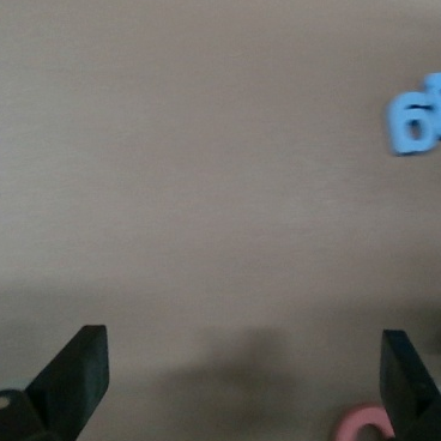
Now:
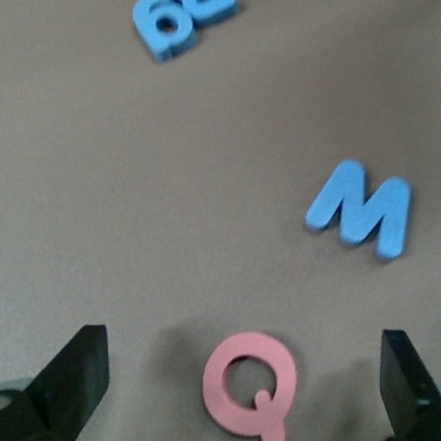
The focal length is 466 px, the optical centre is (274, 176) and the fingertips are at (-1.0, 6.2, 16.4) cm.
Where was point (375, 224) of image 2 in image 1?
out of view
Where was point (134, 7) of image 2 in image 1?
[394, 100]
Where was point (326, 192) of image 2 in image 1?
out of view
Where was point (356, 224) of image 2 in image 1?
out of view
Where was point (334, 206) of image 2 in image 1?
out of view
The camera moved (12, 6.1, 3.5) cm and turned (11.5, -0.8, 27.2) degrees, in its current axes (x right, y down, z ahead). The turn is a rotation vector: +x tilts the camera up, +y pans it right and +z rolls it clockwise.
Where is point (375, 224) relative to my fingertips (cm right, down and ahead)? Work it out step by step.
In image 1: out of view, so can't triangulate
Depth by eye ≈ 17.8 cm
Right of the camera = (x − centre x) × depth / focal length = (375 − 274) × 17.8 / 466 = 3.9 cm
Down from the camera = (y − centre y) × depth / focal length = (224 − 176) × 17.8 / 466 = 1.8 cm
Offset = (right, down, depth) − fingertips = (3.9, 1.8, 17.8) − (-1.0, 6.2, 16.4) = (4.9, -4.4, 1.4) cm
Between the fingers? no
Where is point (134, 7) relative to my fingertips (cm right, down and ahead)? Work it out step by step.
In image 1: (394, 100)
Lens distortion: small
Without the rotation = (394, 100) rotated by (-11.5, 0.8, -27.2) degrees = (372, 144)
Disparity in x = 372 − 134 = 238 px
Pixels from centre = 372 − 274 = 98 px
Depth = (focal length × move right − pixels from centre × move ahead) / disparity = (466 × 12 − 98 × 3.5) / 238 = (5592 − 343) / 238 = 5249 / 238 = 22.1 cm
Right of the camera = (x − centre x) × depth / focal length = (134 − 274) × 22.1 / 466 = -6.6 cm
Down from the camera = (y − centre y) × depth / focal length = (7 − 176) × 22.1 / 466 = -8.0 cm
Offset = (right, down, depth) − fingertips = (-6.6, -8.0, 22.1) − (-1.0, 6.2, 16.4) = (-5.6, -14.2, 5.7) cm
Between the fingers? no
